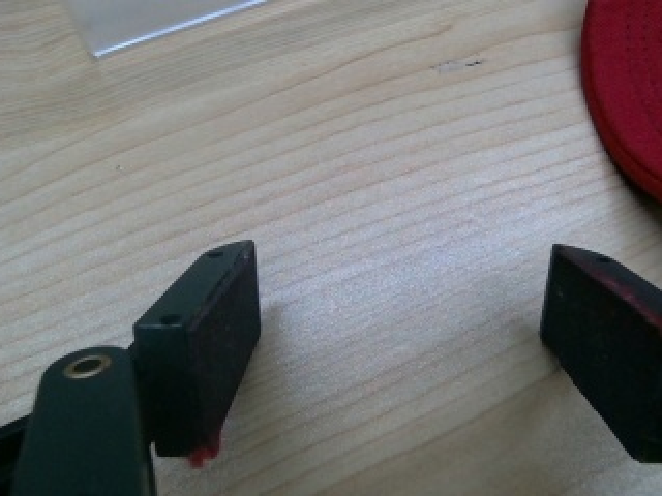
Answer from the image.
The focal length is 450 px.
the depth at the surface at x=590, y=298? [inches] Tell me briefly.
The surface at x=590, y=298 lies at roughly 3.9 inches from the camera.
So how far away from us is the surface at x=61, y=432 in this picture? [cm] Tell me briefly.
In camera coordinates, the surface at x=61, y=432 has a depth of 6.0 centimeters.
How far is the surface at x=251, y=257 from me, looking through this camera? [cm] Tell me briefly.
The camera sees the surface at x=251, y=257 at a depth of 13.2 centimeters.
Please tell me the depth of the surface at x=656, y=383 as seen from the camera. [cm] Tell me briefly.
The surface at x=656, y=383 is at a depth of 7.7 centimeters.
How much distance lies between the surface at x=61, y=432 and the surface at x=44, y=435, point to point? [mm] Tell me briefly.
Measured in 3D, the distance from the surface at x=61, y=432 to the surface at x=44, y=435 is 2 millimeters.
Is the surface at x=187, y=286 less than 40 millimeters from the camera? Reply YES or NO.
NO.
